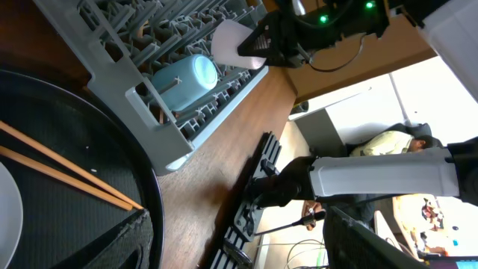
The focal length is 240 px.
Prompt: After going 4 cm forward, am I still short of the plate at (13,221)? Answer in JSON.
Response: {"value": true}

Prompt: How far left/right must the TCP travel to sit in line with the plate at (13,221) (centimeters)? Answer in JSON. Positive means right.
Response: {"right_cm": -21.8}

Prompt: Which vertical adjustment, up or down in the camera picture, aims the jaws straight at the plate at (13,221)? Answer in JSON.
Response: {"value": "down"}

